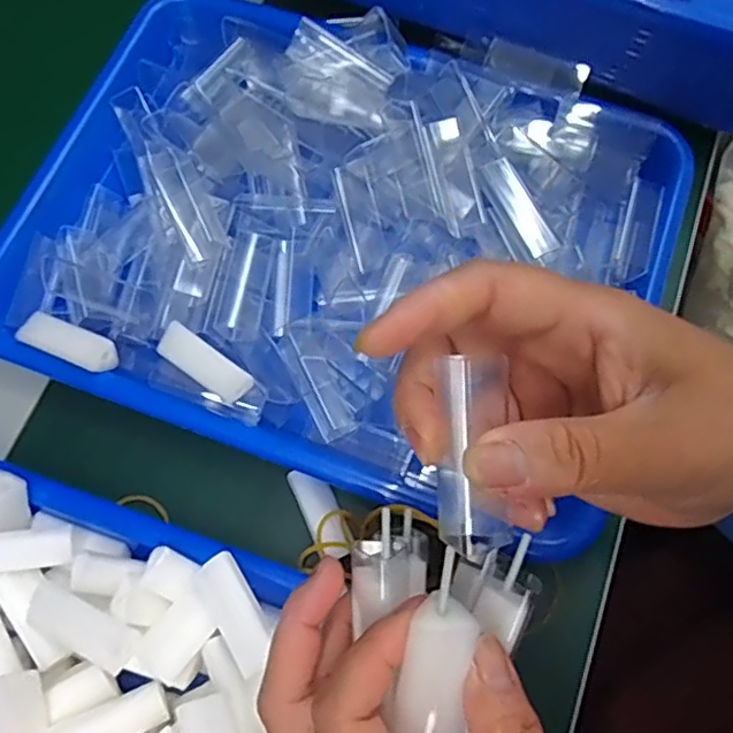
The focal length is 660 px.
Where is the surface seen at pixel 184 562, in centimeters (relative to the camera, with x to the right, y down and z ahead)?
(-7.8, 8.4, 28.8)

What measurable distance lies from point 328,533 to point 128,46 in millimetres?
297

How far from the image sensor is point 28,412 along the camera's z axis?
346 millimetres

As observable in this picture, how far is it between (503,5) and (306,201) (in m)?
0.15

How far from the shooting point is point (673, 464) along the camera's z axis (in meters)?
0.17

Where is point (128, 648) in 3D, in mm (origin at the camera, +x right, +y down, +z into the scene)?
(-97, 114, 273)

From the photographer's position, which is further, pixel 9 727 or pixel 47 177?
pixel 47 177

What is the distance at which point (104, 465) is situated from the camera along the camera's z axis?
13.59 inches

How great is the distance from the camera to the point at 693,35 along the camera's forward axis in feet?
1.03

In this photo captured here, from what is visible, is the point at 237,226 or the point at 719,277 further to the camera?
the point at 719,277

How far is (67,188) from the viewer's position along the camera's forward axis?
14.35 inches

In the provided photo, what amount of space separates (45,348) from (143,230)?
0.267 feet

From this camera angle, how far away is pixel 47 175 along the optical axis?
36.2 cm

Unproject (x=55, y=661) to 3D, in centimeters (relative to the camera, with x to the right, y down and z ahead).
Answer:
(-12.8, 12.1, 27.8)

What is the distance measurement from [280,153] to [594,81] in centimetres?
17.8

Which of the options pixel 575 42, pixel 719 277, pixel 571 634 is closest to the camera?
pixel 571 634

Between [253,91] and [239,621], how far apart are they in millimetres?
266

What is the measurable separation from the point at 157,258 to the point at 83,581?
0.16 metres

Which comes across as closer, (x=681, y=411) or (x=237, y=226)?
(x=681, y=411)

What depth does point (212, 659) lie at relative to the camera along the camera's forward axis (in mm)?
273

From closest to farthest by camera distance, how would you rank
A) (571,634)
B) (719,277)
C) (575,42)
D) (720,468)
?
(720,468) < (571,634) < (575,42) < (719,277)

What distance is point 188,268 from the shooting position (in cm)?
34.5

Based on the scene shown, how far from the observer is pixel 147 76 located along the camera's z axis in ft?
1.27
